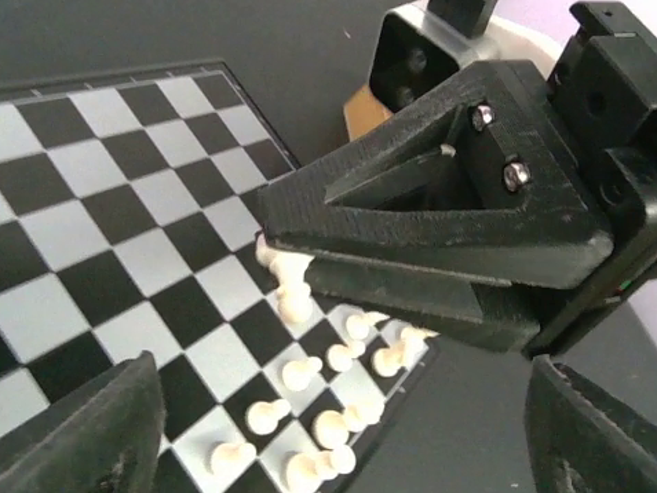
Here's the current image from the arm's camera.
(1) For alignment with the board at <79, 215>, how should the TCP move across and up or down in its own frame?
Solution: It's 13.7 centimeters left and 5.1 centimeters down.
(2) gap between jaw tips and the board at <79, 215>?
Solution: That's about 22.4 centimeters.
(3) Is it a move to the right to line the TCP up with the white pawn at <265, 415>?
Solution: No
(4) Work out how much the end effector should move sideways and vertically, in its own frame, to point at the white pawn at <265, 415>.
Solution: Go 4.1 centimeters left and 14.0 centimeters down.
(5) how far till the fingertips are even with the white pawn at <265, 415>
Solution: Roughly 12.4 centimeters.
